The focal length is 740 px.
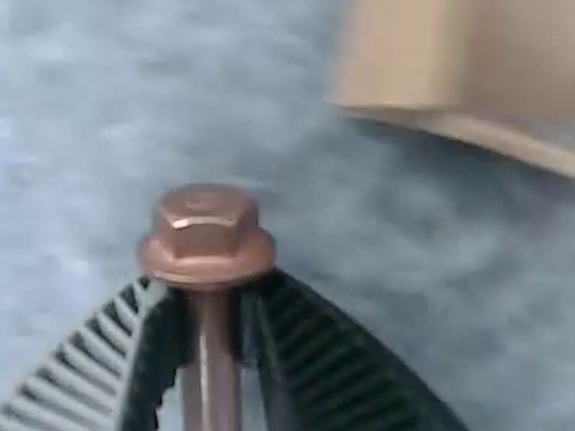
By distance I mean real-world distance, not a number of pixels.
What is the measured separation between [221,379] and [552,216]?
0.213 ft

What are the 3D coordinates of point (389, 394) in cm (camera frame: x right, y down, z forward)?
(1.3, 2.2, 9.4)

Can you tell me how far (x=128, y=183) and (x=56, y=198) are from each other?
1.2 centimetres

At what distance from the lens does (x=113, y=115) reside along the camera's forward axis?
122 millimetres

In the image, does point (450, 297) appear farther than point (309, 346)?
Yes

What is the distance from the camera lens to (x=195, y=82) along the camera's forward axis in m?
0.12

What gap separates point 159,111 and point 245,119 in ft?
0.05

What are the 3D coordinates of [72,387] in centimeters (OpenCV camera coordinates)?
(-2.8, 2.2, 9.6)

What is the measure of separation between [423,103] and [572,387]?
0.252ft

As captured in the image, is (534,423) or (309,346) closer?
(309,346)

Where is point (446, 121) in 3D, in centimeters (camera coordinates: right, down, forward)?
(1.9, -1.1, 8.6)

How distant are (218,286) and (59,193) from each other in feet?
0.11

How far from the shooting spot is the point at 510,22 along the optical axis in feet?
0.41

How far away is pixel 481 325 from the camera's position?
13.3 cm

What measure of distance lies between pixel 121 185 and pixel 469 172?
6.0 cm

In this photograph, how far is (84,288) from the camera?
125 mm

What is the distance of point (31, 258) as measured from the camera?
124 millimetres

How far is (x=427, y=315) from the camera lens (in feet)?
0.43

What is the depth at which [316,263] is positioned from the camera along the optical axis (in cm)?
12.9

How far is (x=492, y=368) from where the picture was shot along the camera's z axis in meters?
0.13
